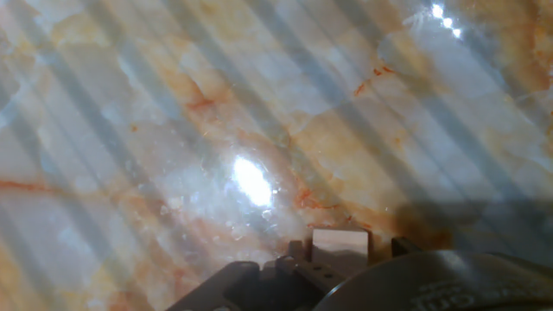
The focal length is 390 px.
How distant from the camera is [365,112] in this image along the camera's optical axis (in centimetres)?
25.3

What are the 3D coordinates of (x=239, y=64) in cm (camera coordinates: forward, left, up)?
(26.3, 2.8, 6.2)

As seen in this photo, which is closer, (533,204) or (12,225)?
(533,204)

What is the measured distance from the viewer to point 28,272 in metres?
0.26

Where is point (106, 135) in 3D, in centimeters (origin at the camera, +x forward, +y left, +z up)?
(26.3, 11.8, 1.5)

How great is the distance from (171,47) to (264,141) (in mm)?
92

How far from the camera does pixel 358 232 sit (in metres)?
0.21

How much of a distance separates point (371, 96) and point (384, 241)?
0.304 ft

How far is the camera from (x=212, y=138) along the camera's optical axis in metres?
0.26

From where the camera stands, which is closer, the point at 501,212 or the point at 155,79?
the point at 501,212

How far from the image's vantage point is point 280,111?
0.842 feet

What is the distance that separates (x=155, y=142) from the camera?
0.26 m

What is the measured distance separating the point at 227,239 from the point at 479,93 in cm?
18.6

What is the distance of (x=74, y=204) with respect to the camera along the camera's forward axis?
259mm

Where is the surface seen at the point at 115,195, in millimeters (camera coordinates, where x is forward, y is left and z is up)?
(258, 110, -25)

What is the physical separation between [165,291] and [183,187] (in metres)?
0.07

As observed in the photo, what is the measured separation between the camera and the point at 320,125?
0.25 meters

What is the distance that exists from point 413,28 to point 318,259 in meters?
0.16

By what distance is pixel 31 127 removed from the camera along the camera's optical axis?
26.7 centimetres

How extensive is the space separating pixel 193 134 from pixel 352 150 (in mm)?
105

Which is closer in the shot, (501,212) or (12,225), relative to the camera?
(501,212)
